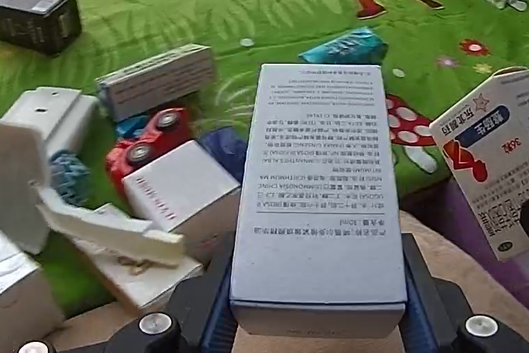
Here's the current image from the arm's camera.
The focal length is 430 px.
**I'd like to know the width of the large grey box located at (317,265).**
Approx. 40 mm.

**I'm wondering how far the large grey box located at (317,265) is from the black box located at (32,15).**
Approx. 291 mm.

**Quick one: depth of the black box located at (32,15)?**
Approx. 259 mm.

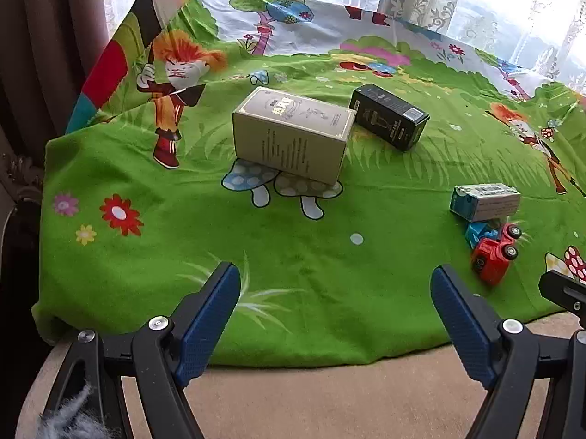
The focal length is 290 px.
**I'd like to know the width of the beige box located at (289,132).**
Approx. 67 mm.

**I'm wondering how far the green cartoon sheet located at (150,199) is from the beige box located at (289,132).**
Approx. 121 mm.

**Quick one: depth of the black box located at (394,119)?**
Approx. 293 mm.

